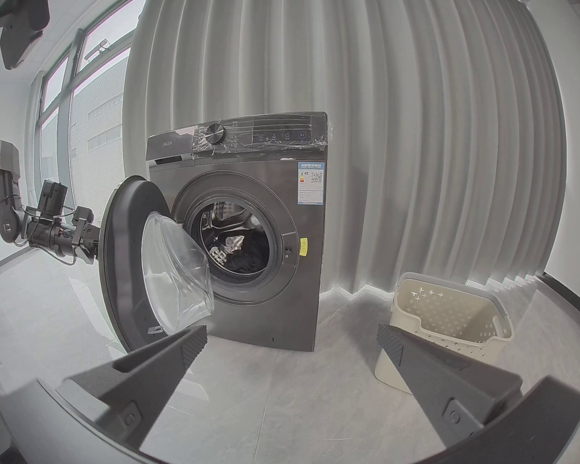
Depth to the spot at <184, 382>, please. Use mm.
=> 505 millimeters
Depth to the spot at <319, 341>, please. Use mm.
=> 732 millimeters
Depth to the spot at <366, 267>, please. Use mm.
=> 1009 millimeters
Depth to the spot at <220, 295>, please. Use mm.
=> 637 millimeters
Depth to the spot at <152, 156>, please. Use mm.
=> 496 millimeters
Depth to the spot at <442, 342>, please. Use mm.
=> 355 millimeters
